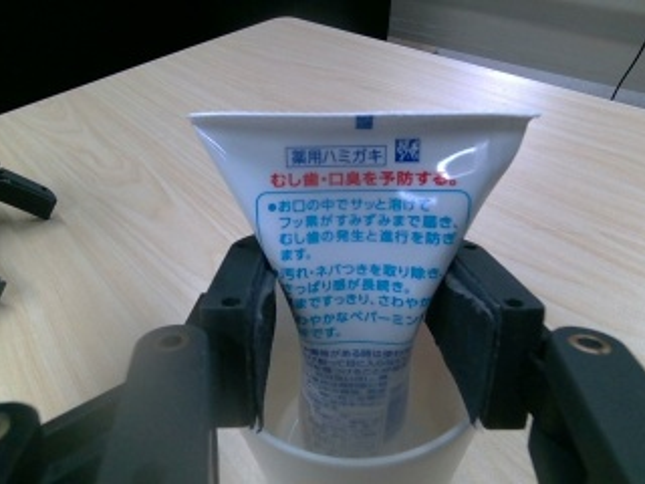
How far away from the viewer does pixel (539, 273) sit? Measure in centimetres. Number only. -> 24.6
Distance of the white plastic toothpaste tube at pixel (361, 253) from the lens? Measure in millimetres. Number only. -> 82
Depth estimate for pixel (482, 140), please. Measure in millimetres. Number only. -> 77
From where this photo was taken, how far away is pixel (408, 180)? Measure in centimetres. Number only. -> 7.8
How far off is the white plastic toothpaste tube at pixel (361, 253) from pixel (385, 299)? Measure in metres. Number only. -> 0.010
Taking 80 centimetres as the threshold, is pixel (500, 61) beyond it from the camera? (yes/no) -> Yes
